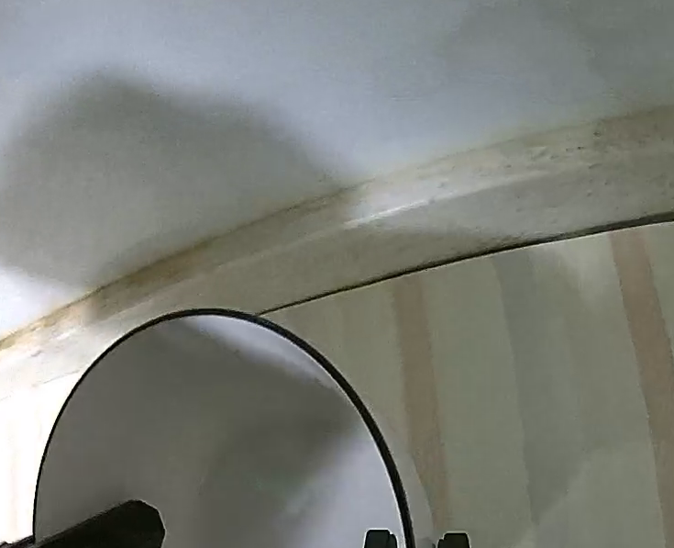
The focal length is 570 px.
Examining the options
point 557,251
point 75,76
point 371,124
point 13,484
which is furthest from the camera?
point 13,484

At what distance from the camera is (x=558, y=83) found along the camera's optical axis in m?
0.13

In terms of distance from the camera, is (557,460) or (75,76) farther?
(557,460)

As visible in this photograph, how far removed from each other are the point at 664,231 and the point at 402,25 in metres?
0.10

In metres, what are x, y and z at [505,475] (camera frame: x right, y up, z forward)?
(0.048, -0.057, 0.151)

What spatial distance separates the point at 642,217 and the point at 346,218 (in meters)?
0.09

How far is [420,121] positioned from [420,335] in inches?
2.72

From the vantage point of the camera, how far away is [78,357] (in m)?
0.24

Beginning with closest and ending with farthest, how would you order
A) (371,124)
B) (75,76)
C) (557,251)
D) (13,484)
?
(75,76)
(371,124)
(557,251)
(13,484)

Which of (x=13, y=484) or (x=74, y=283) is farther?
(x=13, y=484)

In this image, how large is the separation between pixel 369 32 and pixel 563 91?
5.2cm

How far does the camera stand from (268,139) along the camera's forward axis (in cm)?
14.8

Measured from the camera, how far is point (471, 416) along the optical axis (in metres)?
0.16

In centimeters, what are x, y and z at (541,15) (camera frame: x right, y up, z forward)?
(4.2, 5.9, 11.1)

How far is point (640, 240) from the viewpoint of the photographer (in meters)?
0.16

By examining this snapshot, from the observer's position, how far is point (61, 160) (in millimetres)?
143

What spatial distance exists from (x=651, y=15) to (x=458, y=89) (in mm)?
51

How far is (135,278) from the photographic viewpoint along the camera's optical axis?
200mm

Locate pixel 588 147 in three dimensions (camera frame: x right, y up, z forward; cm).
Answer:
(6.6, 3.7, 14.2)

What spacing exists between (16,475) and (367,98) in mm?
258

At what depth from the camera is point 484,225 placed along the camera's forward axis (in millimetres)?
170

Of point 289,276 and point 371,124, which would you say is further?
point 289,276

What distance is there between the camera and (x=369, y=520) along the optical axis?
0.453 feet
